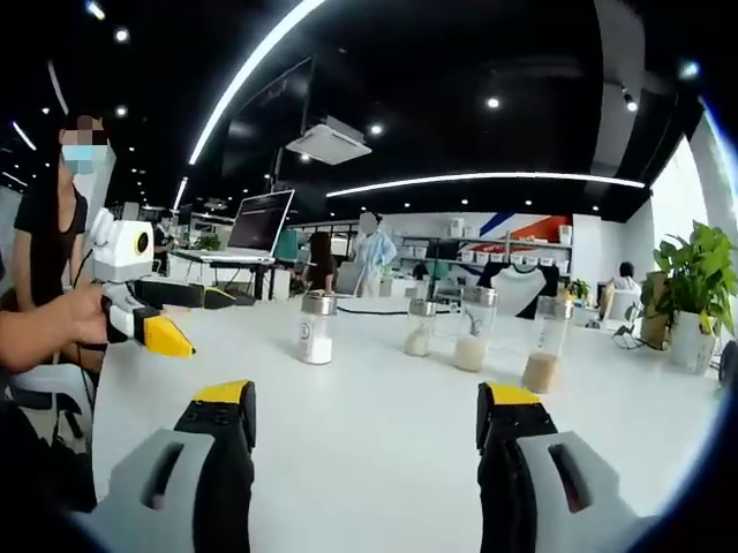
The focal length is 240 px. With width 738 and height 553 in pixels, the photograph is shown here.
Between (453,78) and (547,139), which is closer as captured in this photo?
(453,78)

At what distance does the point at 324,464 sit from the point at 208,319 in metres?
0.378

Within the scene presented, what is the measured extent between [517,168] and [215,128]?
474.0 cm

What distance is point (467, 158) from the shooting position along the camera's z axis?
3483 mm

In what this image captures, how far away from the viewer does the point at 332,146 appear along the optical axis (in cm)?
304.7

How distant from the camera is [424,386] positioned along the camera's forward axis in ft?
0.848

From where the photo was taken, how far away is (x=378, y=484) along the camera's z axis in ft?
0.354

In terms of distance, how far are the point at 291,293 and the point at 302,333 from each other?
83.68 inches

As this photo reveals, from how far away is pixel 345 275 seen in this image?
9.163 ft

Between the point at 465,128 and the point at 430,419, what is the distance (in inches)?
141.29

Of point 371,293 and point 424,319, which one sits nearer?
point 424,319

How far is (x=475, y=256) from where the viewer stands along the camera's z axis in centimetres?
483.5

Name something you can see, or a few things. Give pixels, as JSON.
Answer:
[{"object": "person", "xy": [51, 266]}]

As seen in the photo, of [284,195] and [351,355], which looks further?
[284,195]

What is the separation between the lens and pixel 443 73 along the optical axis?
179.0 cm

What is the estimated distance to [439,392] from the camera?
244 millimetres

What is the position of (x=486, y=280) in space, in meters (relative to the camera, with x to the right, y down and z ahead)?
(0.623, 0.020, 1.167)

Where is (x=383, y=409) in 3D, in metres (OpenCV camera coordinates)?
(0.016, 0.124, 0.203)
